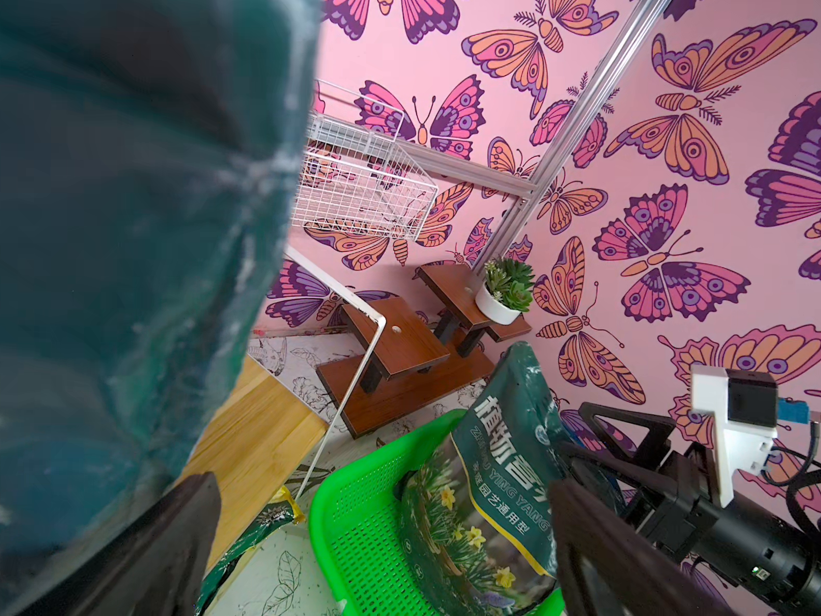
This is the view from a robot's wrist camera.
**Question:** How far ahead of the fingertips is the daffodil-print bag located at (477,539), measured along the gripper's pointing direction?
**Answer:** 17.3 cm

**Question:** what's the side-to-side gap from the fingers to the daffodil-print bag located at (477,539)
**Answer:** 10.5 cm to the right

